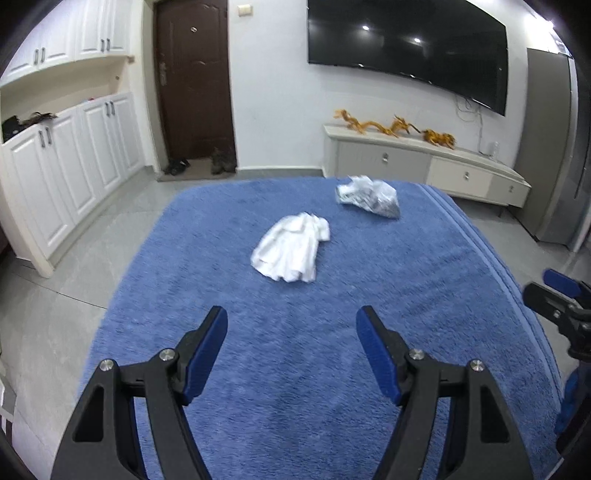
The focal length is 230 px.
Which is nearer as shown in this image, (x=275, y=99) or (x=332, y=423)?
(x=332, y=423)

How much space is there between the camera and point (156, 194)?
152.2 centimetres

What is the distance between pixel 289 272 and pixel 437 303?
0.568 feet

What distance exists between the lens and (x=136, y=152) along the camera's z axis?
1.68 m

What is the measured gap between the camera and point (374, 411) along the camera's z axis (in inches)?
5.46

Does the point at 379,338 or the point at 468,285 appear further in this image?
the point at 468,285

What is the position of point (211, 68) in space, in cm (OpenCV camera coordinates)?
(-73.0, -163.1, 146.3)

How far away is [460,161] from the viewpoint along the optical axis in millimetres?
1072

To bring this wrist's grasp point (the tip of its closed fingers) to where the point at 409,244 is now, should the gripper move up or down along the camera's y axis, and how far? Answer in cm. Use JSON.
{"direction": "up", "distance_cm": 4.2}

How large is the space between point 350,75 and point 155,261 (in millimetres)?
1443

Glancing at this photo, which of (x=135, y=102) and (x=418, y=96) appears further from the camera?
(x=135, y=102)

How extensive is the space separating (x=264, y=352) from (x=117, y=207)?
6.226ft

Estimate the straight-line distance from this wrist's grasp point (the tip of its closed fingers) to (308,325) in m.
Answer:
0.09

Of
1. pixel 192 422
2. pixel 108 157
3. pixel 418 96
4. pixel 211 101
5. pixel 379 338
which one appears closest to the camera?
pixel 379 338

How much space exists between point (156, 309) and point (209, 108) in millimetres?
2147

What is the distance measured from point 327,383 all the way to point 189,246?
24.8 centimetres

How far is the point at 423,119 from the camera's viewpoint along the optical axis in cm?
117.0

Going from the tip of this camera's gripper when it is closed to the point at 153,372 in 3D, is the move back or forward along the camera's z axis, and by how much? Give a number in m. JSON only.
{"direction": "back", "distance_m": 0.071}

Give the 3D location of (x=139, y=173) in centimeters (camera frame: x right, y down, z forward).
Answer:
(-150.9, -74.4, 177.0)

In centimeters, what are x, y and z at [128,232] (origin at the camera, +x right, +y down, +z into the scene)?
(-104.0, -10.9, 116.3)

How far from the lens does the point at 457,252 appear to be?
10.87 inches

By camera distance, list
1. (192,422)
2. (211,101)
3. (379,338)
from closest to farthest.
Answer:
1. (379,338)
2. (192,422)
3. (211,101)

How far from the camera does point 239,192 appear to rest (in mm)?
409

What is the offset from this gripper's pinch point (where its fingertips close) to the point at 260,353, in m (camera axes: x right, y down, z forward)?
(-0.028, 0.058, 0.054)

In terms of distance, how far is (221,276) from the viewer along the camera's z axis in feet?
0.84

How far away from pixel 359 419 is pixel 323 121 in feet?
4.92

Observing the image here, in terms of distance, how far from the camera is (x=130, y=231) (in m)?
1.16
